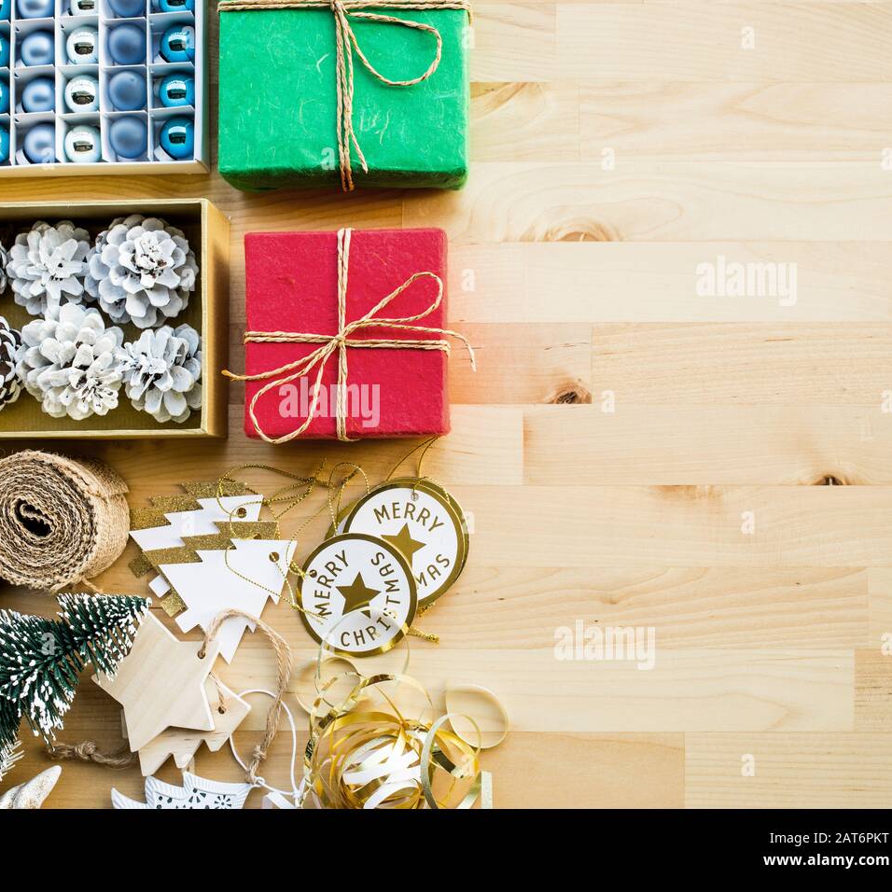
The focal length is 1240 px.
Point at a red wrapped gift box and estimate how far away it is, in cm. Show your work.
Location: (315, 312)
Edge pixels: (341, 234), (352, 439)
Span in pixels = sqrt((352 - 341)^2 + (439 - 234)^2) = 205 px
Real span ≈ 11.2 cm
Distance = focal length * real span / span in pixels = 1240 * 11.2 / 205 = 67.7 cm
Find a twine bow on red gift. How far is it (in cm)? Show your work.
Location: (344, 346)
Edge pixels: (249, 402), (441, 290)
Span in pixels = sqrt((441 - 249)^2 + (402 - 290)^2) = 222 px
Real span ≈ 12.1 cm
Distance = focal length * real span / span in pixels = 1240 * 12.1 / 222 = 67.6 cm
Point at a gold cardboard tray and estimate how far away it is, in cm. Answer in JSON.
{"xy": [27, 409], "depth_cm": 73.2}
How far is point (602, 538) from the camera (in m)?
0.730
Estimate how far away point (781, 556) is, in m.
0.727
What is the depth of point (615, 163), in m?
0.736
